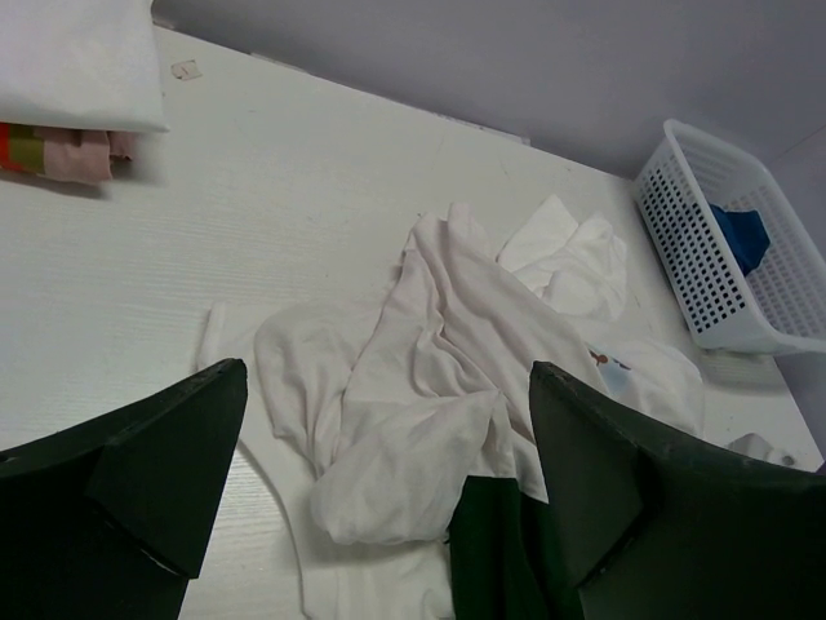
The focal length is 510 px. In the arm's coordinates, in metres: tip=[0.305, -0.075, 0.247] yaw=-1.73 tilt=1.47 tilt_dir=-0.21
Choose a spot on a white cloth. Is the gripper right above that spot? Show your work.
White cloth: pixel (79, 58)
Where the gripper would land: (226, 514)
Gap right in the image ≈ -0.170 m
Gap up in the image ≈ 0.274 m
Image right, in the arm's axes = (cos(yaw), sin(yaw)) = (cos(-1.73), sin(-1.73)) = (-0.159, -0.987)
Image up, in the arm's axes = (-sin(yaw), cos(yaw)) = (0.987, -0.159)
Move = gap right × image right + gap up × image up = -0.170 × (-0.159, -0.987) + 0.274 × (0.987, -0.159) = (0.297, 0.124) m
Target = tip + move = (0.305, -0.075) + (0.297, 0.124) = (0.602, 0.049) m
Distance to move = √(0.297² + 0.124²) = 0.322 m
Lined up (within 0.02 m)? 0.322 ≥ 0.02, so no
